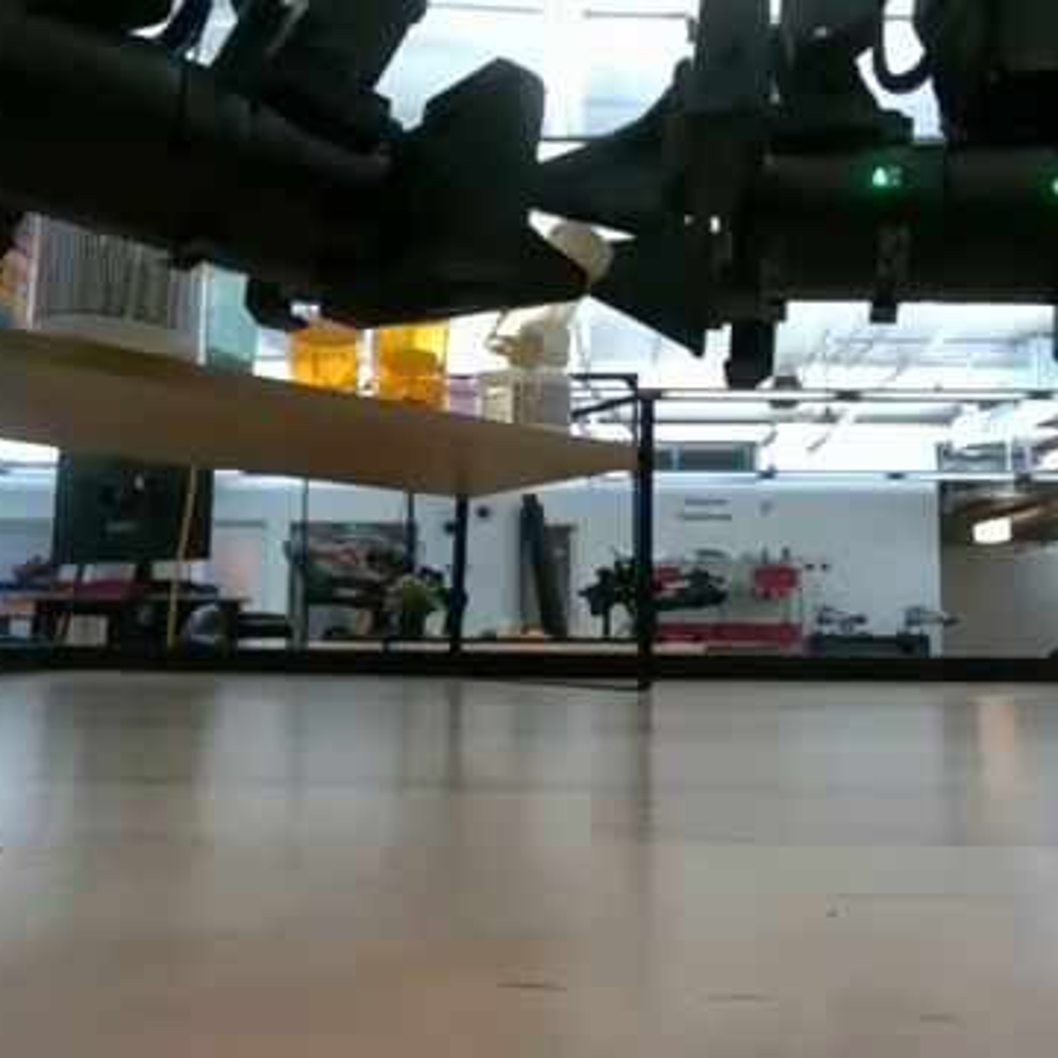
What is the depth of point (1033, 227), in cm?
32.3
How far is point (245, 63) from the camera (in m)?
0.282
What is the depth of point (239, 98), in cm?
28.2
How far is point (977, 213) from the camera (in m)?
0.325
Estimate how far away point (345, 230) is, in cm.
30.4
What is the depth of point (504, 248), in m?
0.262
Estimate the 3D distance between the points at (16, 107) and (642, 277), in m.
0.231
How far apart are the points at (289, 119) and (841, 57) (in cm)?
19.3
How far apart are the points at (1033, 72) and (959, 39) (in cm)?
3.4
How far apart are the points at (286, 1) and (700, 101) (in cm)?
16.0
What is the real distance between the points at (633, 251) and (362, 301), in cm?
11.7
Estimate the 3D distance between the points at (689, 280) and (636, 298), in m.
0.023
